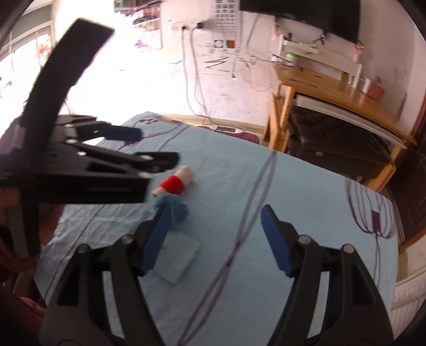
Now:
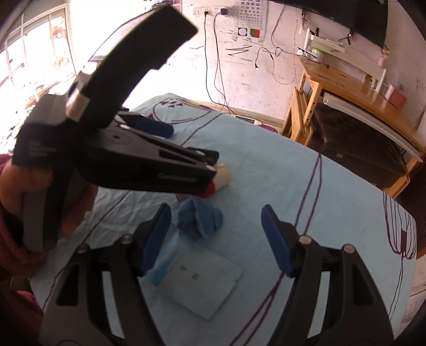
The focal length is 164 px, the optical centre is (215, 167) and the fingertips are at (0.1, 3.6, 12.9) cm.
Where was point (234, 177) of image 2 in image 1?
[196, 175]
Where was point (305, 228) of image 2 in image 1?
[255, 211]
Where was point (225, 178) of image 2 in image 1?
[188, 176]
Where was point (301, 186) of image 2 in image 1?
[252, 178]
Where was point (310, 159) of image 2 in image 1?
[265, 155]
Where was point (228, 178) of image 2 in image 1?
[191, 176]
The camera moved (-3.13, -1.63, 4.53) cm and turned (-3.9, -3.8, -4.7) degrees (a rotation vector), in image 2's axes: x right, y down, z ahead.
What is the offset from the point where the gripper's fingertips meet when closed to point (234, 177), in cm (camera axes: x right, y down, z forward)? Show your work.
In image 1: (196, 175)
Lens distortion: small
Corrected for the turn = (196, 175) rotated by (3.9, 3.8, 4.7) degrees = (207, 163)
Disparity in x = 207 - 234 = -27 px
Pixels from centre = 207 - 215 = -8 px
Depth = (focal length × move right - pixels from centre × move ahead) / disparity = (164 × (-3.13) - (-8) × 4.53) / (-27) = (-513.32 - (-36.24)) / (-27) = -477.08 / (-27) = 17.7 cm
Right of the camera = (x - centre x) × depth / focal length = (234 - 215) × 17.7 / 164 = 2.1 cm
Down from the camera = (y - centre y) × depth / focal length = (177 - 167) × 17.7 / 164 = 1.1 cm
Offset = (right, down, depth) - fingertips = (2.1, 1.1, 17.7) - (0.1, 3.6, 12.9) = (2.0, -2.5, 4.8) cm
Would the fingertips close on that exact spot? no
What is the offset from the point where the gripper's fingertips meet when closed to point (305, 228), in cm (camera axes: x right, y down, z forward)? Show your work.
In image 1: (255, 211)
Lens distortion: too large to triangulate
Estimated depth ≈ 13.3 cm
Right of the camera ≈ 8.6 cm
Down from the camera ≈ 5.8 cm
Offset = (right, down, depth) - fingertips = (8.6, 5.8, 13.3) - (0.1, 3.6, 12.9) = (8.5, 2.2, 0.4) cm
Would the fingertips close on that exact spot? no
